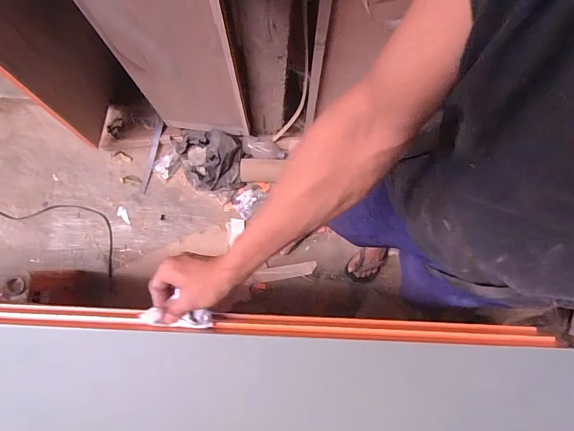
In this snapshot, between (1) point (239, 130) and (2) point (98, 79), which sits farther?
(1) point (239, 130)

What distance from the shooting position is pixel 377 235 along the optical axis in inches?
29.06

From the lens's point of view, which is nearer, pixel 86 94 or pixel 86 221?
pixel 86 94

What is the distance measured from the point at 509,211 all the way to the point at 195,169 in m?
1.206

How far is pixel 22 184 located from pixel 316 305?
1.291 metres

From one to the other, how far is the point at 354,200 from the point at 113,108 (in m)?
1.342

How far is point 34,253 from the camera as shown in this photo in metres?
1.352

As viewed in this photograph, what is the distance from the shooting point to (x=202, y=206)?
4.595 ft

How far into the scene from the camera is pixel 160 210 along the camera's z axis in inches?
55.12

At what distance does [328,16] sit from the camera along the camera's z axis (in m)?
0.661

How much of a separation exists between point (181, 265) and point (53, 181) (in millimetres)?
1267

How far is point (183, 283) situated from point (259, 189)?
38.21 inches

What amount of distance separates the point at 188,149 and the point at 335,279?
0.788m

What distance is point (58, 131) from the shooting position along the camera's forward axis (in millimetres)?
1401

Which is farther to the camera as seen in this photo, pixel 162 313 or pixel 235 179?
pixel 235 179

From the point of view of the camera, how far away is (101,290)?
4.010ft

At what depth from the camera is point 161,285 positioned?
0.473 metres

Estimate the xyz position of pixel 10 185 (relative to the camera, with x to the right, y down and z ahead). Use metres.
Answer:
(-1.122, -0.123, 1.390)

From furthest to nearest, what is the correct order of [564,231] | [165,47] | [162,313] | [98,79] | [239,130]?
[239,130] > [98,79] > [165,47] > [162,313] > [564,231]

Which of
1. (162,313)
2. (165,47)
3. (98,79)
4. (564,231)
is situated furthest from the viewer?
(98,79)

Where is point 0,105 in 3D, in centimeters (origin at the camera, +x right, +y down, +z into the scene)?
(-117.7, -45.0, 140.6)

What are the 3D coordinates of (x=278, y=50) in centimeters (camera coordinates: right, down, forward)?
(-2.2, -41.8, 87.0)

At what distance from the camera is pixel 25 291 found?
1092 millimetres
